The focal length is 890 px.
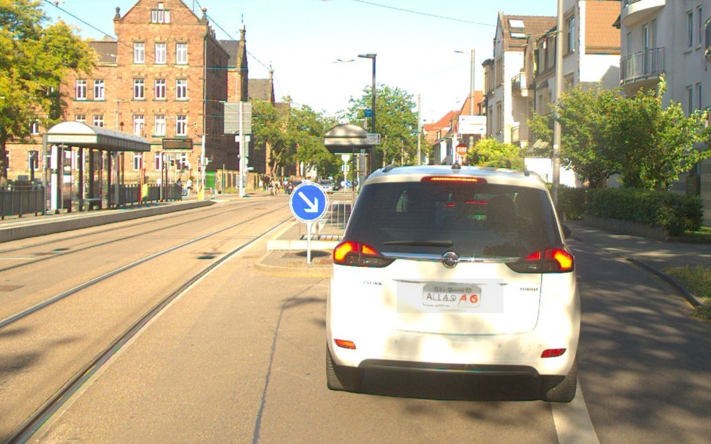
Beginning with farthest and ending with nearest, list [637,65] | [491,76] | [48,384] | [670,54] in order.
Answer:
[491,76]
[637,65]
[670,54]
[48,384]

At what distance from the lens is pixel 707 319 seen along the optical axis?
1061cm

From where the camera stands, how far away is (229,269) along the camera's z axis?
50.6 feet

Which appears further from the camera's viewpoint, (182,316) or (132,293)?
(132,293)

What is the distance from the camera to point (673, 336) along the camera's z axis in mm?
9289

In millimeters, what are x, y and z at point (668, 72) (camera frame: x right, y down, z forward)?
(12317, -5568, 34018)

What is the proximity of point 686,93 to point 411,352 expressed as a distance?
3098cm

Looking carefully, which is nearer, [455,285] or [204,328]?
[455,285]

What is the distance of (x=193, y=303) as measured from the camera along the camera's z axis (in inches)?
445

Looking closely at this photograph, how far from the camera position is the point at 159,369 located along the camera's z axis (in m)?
7.45

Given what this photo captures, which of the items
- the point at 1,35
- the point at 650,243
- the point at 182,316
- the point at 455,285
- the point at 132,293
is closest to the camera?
the point at 455,285

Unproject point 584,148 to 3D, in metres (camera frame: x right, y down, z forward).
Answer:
(8.92, -2.72, 34.01)

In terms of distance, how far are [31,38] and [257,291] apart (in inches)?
2014

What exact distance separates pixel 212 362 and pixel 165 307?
379cm

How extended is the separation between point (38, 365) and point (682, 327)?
6.68m

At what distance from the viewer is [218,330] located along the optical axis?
9231 millimetres

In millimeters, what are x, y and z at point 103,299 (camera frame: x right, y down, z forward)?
(-3247, 945, 11762)

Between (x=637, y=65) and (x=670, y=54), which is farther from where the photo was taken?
(x=637, y=65)

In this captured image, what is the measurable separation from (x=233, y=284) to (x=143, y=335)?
14.0 ft

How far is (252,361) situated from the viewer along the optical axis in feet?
25.0

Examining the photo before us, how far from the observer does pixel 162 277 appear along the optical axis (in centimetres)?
1437

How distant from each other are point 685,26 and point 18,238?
81.9ft

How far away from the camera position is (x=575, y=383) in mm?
6166
